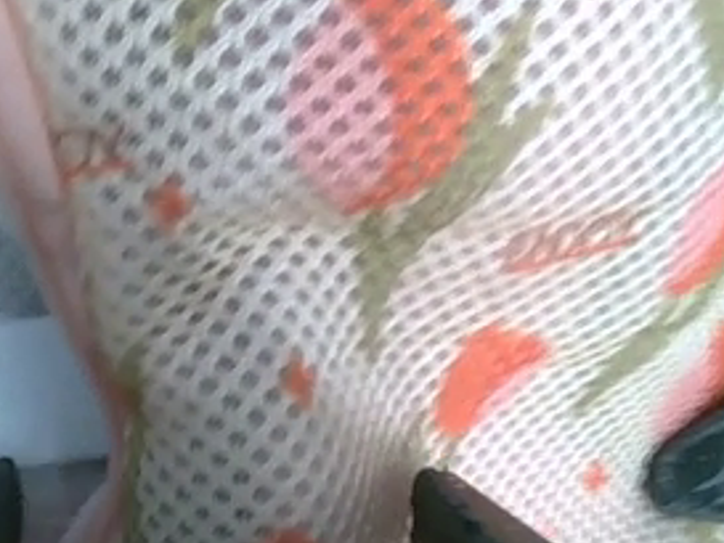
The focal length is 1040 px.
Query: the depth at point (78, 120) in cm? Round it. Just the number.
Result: 11
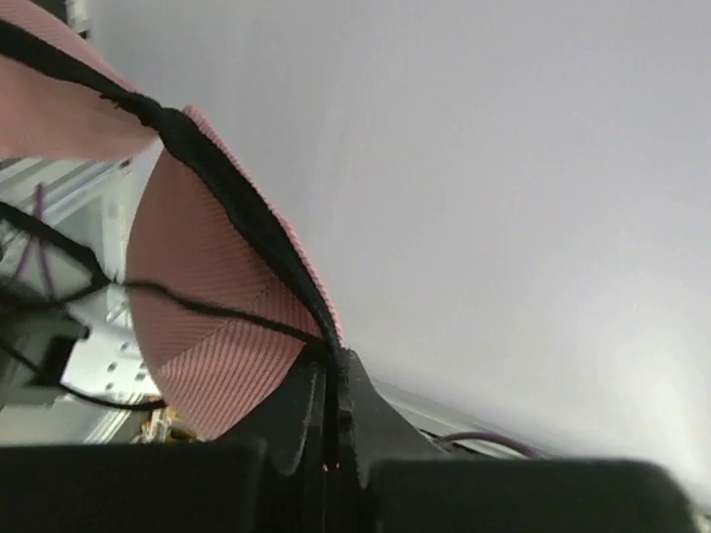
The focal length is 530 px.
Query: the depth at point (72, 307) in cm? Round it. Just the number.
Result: 38
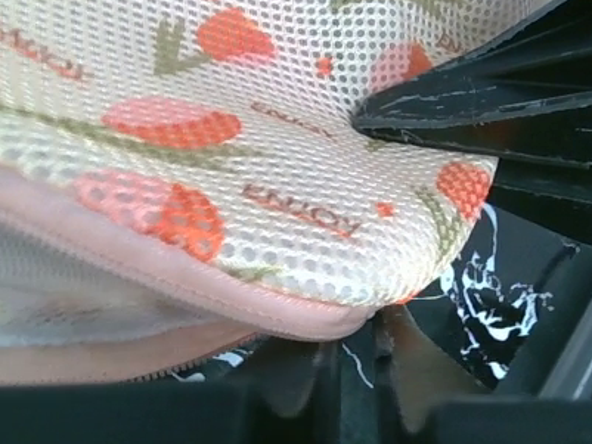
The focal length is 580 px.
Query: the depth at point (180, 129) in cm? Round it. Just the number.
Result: 13
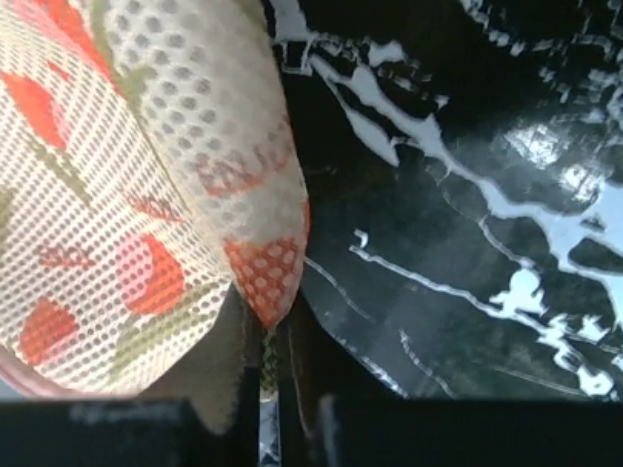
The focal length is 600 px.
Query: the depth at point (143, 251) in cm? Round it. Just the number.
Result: 16
